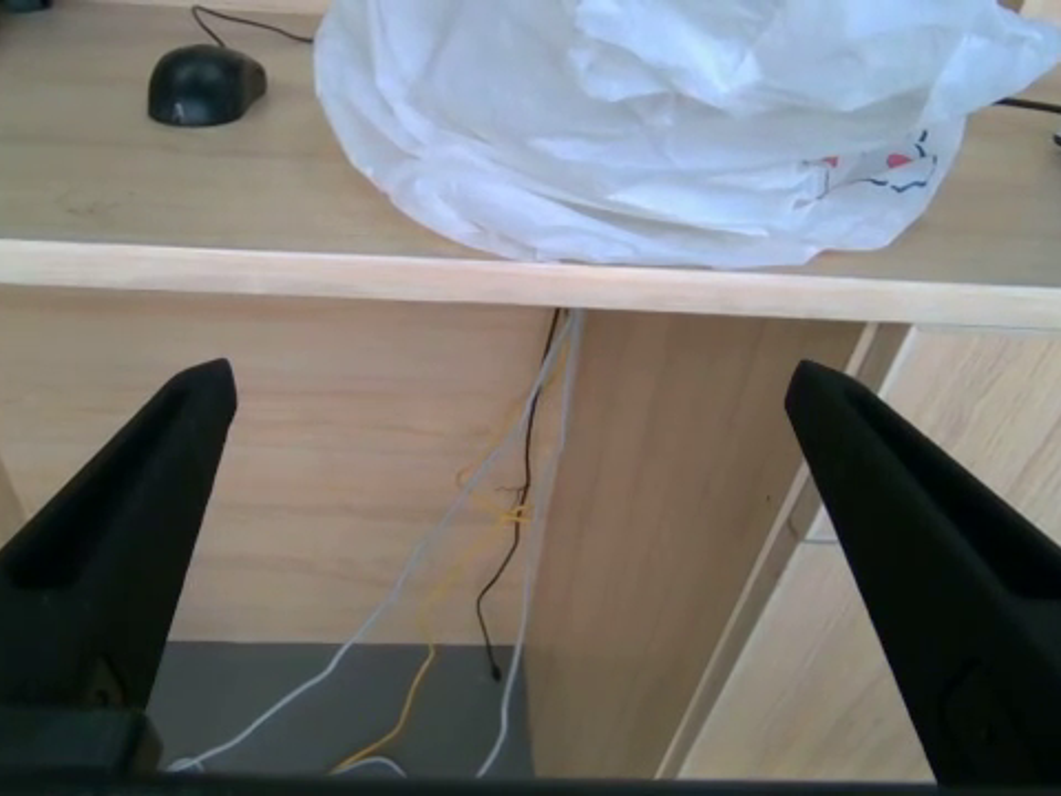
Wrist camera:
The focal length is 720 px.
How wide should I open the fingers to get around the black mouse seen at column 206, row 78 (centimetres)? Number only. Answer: 6.6
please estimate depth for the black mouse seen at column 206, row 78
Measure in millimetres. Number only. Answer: 378
